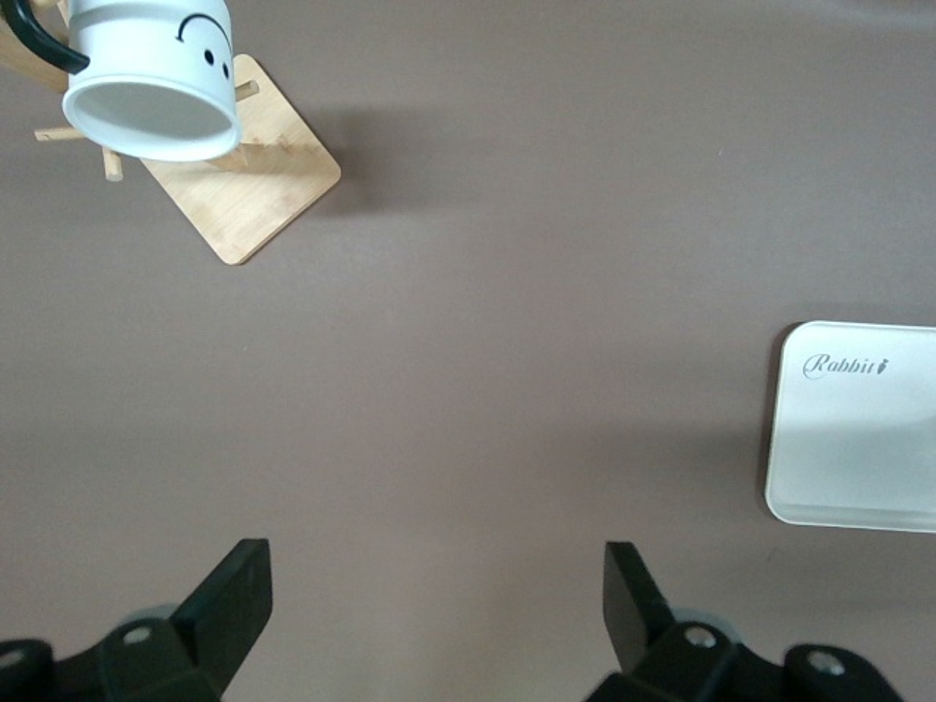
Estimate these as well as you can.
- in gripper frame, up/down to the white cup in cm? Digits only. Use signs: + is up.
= 20.5
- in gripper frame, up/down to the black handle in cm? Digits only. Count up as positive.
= 20.9
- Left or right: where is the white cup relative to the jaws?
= left
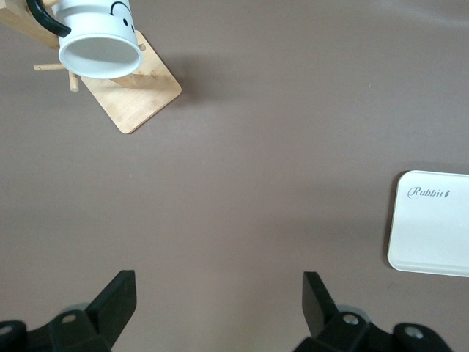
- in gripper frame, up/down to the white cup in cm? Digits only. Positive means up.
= 20.9
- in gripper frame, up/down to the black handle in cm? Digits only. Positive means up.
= 21.5
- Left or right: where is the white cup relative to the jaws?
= left
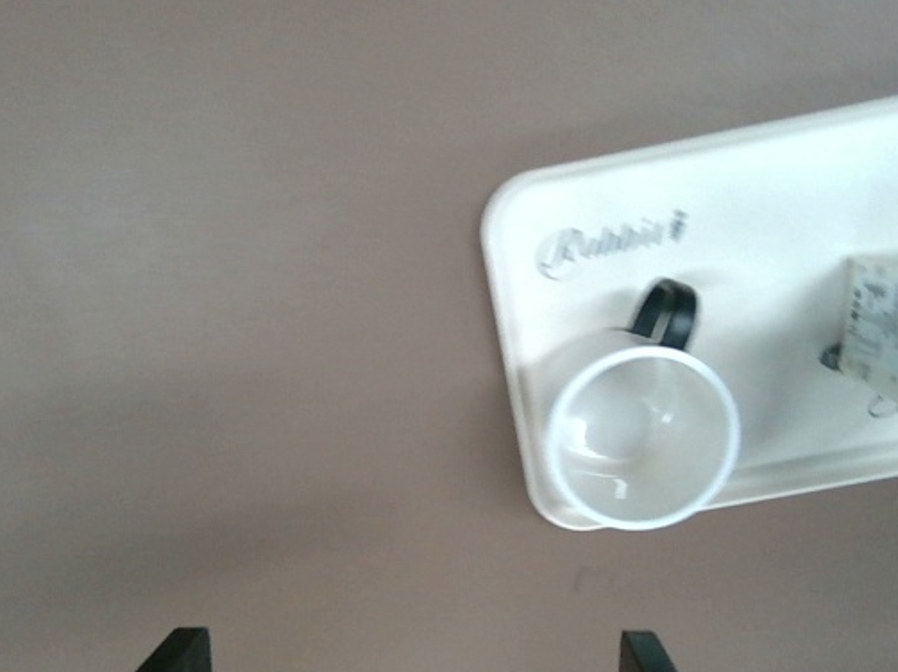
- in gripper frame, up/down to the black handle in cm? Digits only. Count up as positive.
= 9.0
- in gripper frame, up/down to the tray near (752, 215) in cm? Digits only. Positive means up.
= 15.1
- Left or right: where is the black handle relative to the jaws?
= right
